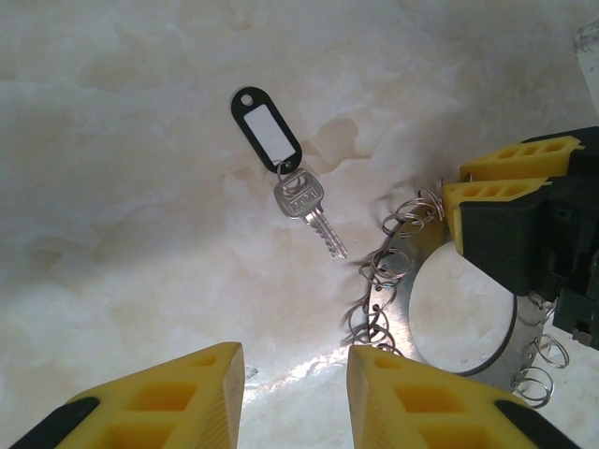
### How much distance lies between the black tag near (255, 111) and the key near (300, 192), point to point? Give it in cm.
5 centimeters.

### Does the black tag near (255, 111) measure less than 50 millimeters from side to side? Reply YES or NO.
YES.

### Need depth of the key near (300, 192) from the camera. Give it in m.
0.20 meters.

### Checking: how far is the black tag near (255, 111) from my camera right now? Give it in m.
0.19 meters.

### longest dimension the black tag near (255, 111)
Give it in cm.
5 centimeters.

